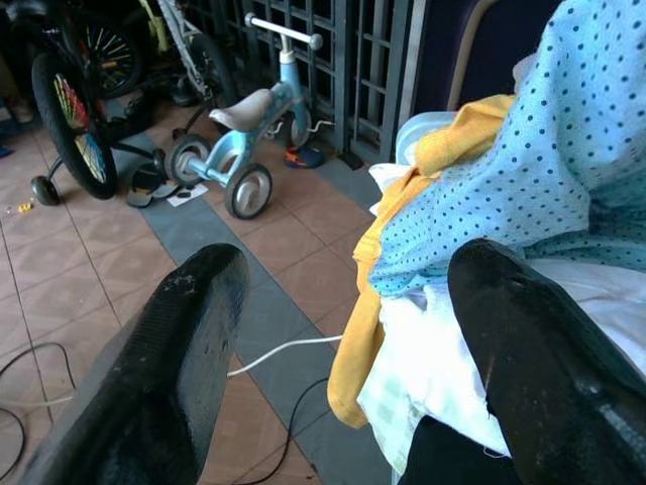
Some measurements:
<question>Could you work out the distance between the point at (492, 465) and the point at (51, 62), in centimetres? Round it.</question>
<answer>136cm</answer>
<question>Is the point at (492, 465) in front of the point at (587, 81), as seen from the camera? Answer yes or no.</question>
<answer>no</answer>
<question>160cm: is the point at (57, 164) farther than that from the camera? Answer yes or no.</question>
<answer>no</answer>
